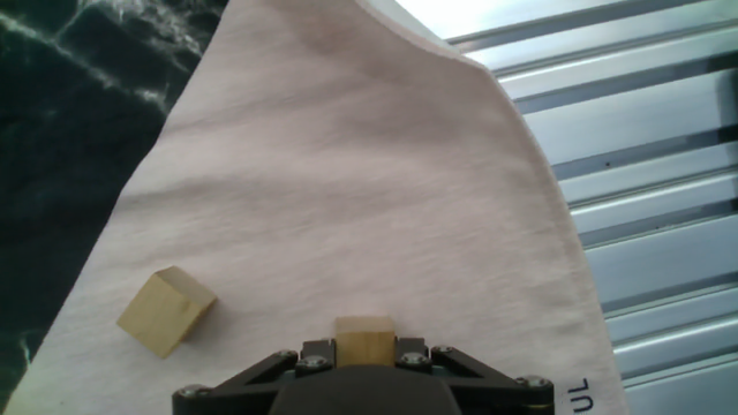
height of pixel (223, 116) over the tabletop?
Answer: Pixel (223, 116) is 0.0 centimetres above the tabletop.
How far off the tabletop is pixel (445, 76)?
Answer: Measured up from the tabletop, pixel (445, 76) is at 1.6 centimetres.
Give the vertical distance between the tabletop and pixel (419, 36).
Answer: Relative to the tabletop, the height of pixel (419, 36) is 4.0 centimetres.
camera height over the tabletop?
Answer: The lens's height over the tabletop is 28.1 centimetres.
